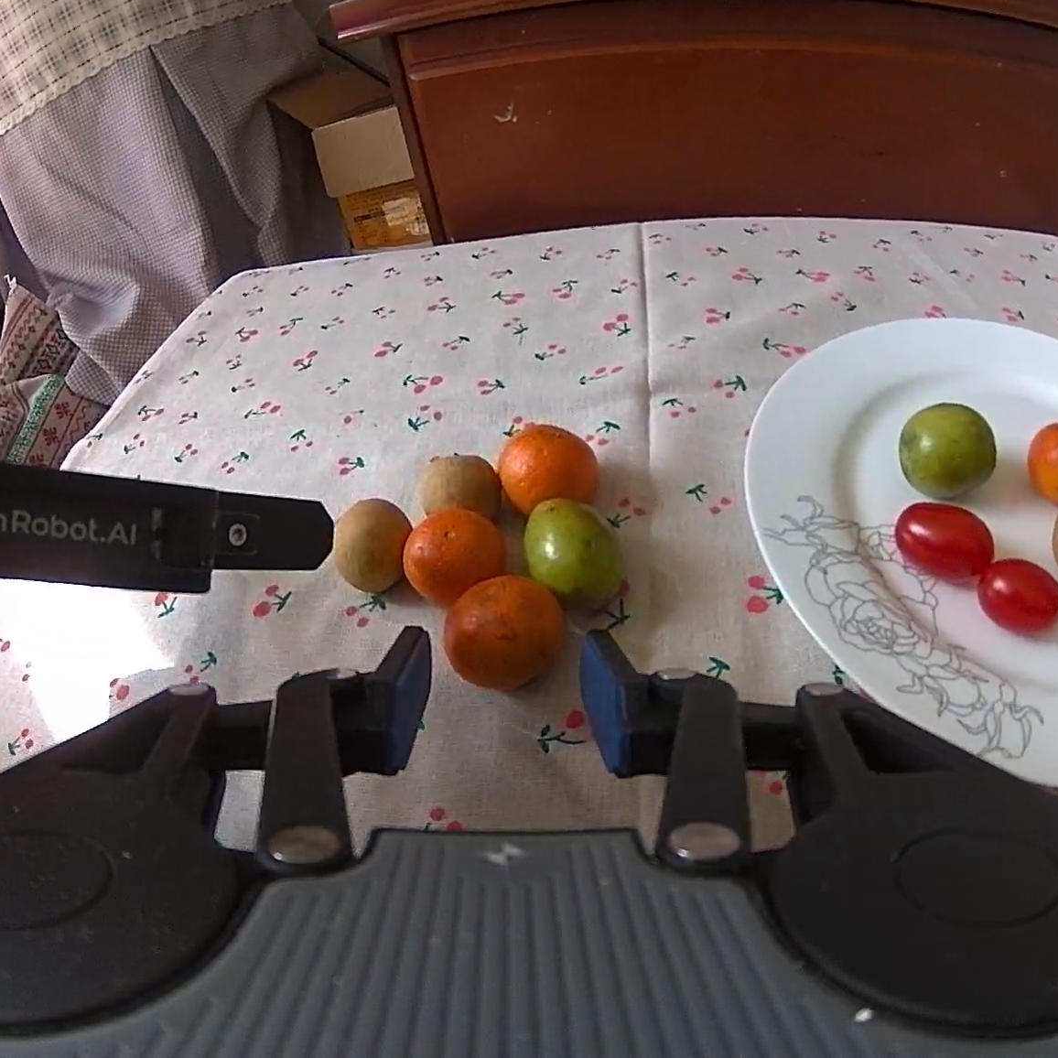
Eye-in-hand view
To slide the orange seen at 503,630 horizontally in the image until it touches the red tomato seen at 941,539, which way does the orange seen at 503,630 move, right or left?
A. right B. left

A.

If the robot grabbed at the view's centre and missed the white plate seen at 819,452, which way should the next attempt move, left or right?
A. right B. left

A.

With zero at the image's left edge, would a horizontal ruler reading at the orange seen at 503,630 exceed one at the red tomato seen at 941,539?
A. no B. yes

A.

